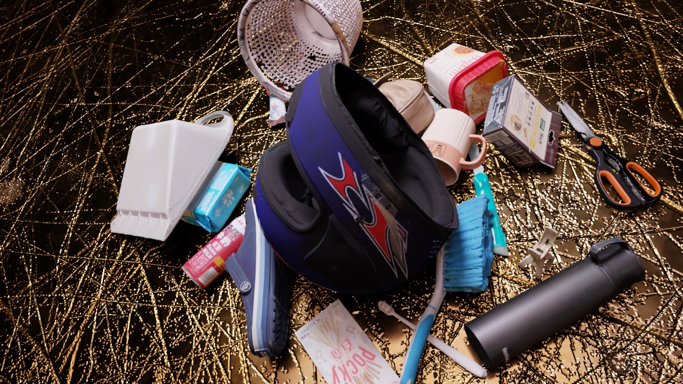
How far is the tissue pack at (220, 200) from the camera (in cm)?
88.7
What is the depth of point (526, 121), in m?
0.779
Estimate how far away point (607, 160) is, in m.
0.777
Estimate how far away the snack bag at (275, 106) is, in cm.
99.4
